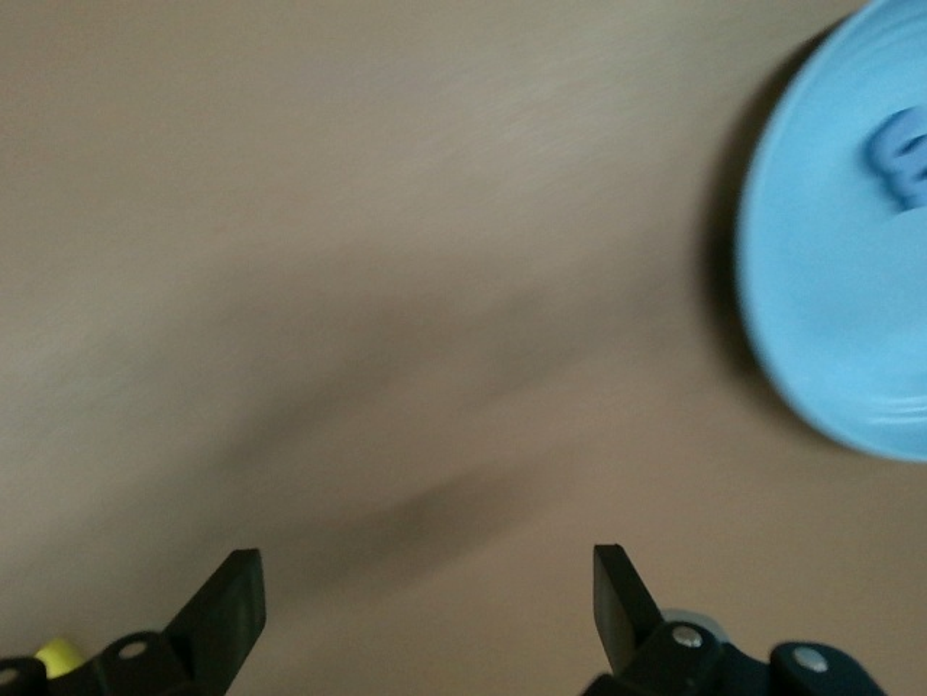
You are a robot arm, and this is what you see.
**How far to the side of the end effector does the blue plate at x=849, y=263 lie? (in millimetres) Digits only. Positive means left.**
-175

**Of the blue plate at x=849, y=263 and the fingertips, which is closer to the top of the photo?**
the blue plate at x=849, y=263

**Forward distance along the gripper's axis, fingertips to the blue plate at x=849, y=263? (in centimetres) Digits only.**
8.2

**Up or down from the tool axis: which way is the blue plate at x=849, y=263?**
up

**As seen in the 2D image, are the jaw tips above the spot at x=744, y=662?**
yes

